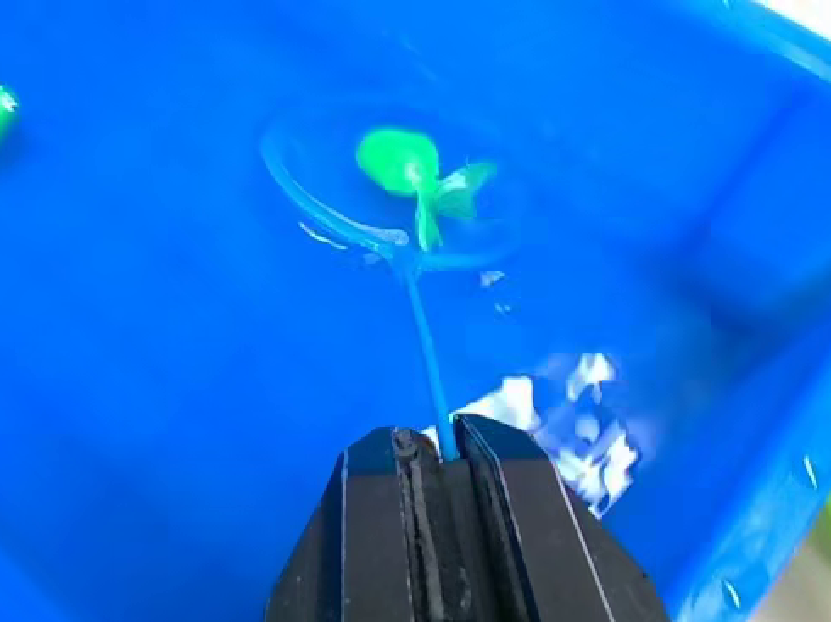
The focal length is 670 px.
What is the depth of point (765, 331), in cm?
17.4
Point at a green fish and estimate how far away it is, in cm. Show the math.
Pixel: (397, 160)
Edge pixels: (399, 129), (467, 220)
Apparent size = √((467 - 399)² + (220 - 129)²) = 114 px
Real size ≈ 3.2 cm
Depth = focal length · real size / apparent size = 670 · 3.2 / 114 = 18.8 cm
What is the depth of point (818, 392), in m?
0.11
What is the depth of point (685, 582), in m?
0.10
